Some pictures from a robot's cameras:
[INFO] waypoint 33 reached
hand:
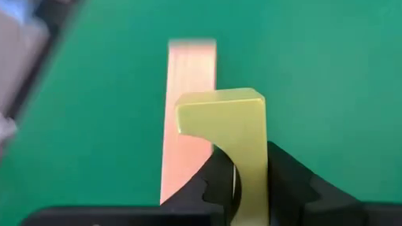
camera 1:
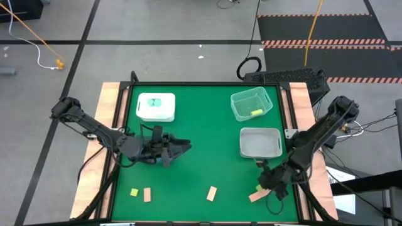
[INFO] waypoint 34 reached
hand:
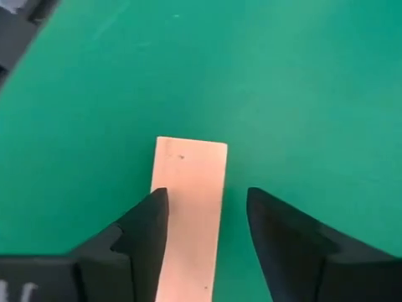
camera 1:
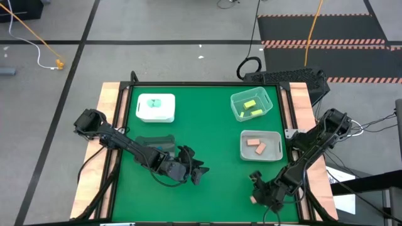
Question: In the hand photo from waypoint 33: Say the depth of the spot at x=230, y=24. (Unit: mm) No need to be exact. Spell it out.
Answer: one hundred seventy-one millimetres

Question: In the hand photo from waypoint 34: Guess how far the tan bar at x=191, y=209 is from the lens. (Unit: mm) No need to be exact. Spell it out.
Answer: one hundred two millimetres

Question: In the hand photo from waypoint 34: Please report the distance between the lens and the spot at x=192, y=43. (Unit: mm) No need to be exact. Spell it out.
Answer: one hundred twenty-nine millimetres

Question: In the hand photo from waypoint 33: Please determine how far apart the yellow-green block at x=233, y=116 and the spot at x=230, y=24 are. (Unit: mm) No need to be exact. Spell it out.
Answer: one hundred fourteen millimetres

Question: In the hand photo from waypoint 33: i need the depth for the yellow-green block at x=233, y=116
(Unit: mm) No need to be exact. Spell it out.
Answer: seventy-five millimetres

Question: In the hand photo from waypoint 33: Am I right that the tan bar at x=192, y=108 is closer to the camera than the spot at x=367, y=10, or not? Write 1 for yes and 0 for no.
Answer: 1

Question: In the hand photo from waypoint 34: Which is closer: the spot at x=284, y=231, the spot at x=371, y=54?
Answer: the spot at x=284, y=231

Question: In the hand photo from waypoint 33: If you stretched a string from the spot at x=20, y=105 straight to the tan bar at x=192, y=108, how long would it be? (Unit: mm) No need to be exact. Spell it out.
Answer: one hundred sixty-nine millimetres

